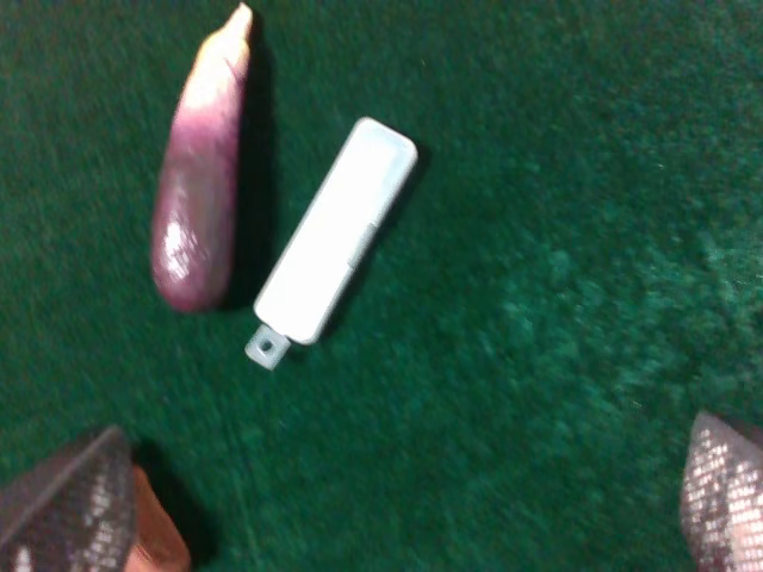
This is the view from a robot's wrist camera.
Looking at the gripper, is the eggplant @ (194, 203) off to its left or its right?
left
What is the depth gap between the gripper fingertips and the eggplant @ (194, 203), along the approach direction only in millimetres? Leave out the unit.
271
